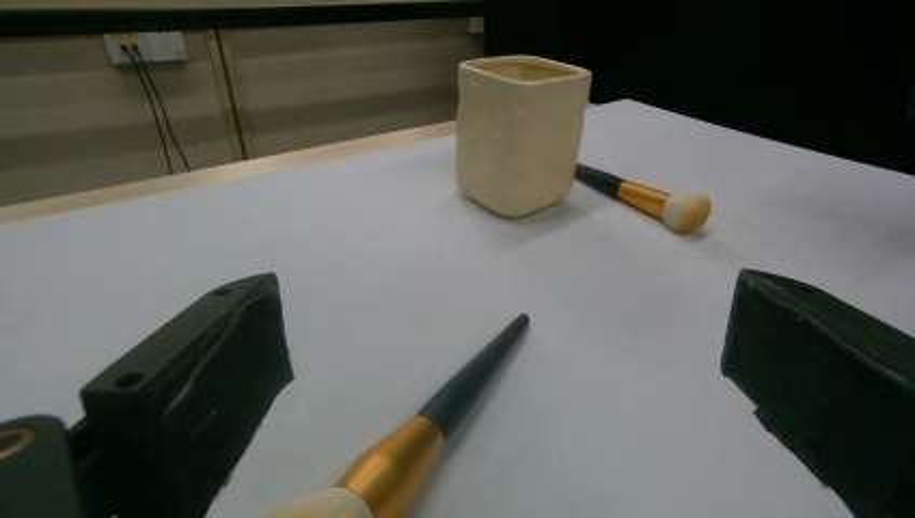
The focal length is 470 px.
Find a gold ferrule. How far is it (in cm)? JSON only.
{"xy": [385, 478], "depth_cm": 16.4}
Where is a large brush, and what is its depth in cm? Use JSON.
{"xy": [685, 210], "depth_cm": 36.0}
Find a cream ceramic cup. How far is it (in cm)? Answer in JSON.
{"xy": [523, 91], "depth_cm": 31.9}
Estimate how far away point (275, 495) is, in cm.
18.1
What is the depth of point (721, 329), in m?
0.275
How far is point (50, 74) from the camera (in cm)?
109.8
